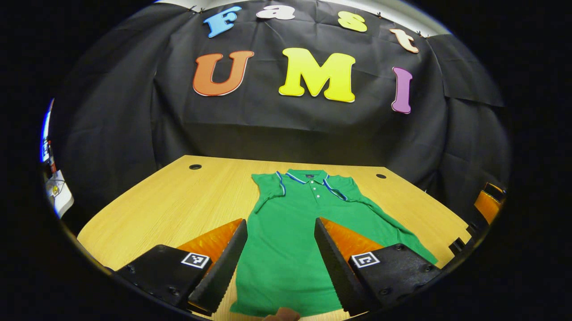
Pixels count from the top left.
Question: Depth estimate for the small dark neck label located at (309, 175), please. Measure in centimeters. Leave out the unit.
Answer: 50.6

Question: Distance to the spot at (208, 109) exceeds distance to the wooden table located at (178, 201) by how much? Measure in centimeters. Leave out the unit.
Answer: 23.3

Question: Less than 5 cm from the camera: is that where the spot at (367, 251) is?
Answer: no

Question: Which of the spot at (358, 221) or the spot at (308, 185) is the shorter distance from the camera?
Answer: spot at (358, 221)

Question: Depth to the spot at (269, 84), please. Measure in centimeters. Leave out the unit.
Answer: 50.3

